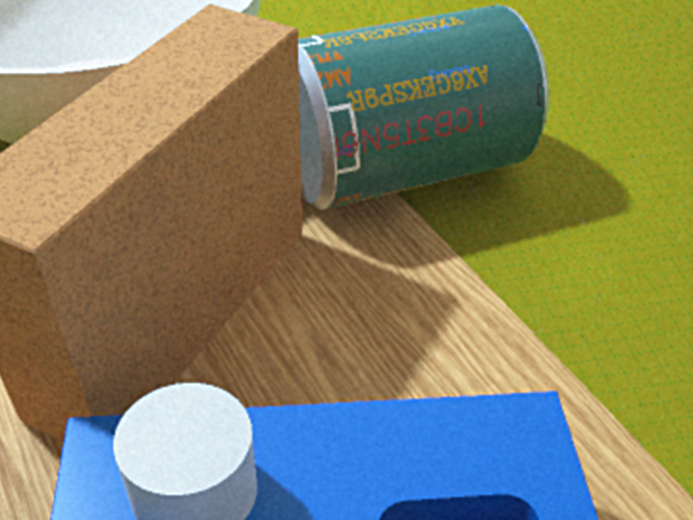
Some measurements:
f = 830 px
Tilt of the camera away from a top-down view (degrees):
47°
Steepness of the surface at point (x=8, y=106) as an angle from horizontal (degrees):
70°
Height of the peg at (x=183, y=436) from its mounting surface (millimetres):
26 millimeters
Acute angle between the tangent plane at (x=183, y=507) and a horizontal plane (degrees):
90°
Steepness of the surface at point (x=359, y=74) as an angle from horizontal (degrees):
28°
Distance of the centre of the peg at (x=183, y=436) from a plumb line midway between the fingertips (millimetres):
77 millimeters
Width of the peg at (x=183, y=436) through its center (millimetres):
35 millimeters
